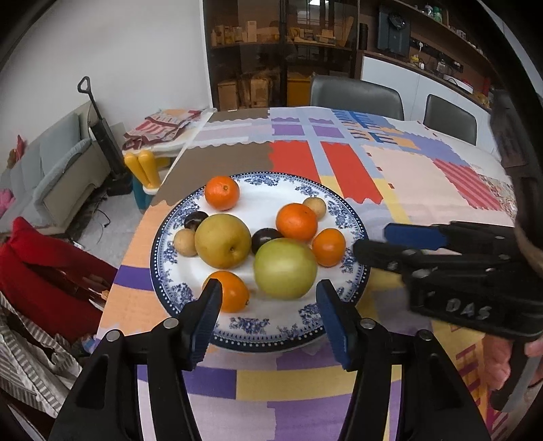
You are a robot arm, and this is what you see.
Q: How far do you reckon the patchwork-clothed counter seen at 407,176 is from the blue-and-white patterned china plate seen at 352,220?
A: My estimate is 7.6 inches.
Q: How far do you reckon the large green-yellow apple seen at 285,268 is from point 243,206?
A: My estimate is 4.9 inches.
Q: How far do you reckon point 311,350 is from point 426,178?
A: My estimate is 14.1 inches.
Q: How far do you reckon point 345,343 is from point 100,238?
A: My estimate is 66.1 inches.
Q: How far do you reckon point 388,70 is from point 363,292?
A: My estimate is 49.1 inches.
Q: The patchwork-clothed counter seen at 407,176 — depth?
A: 11.8 inches.
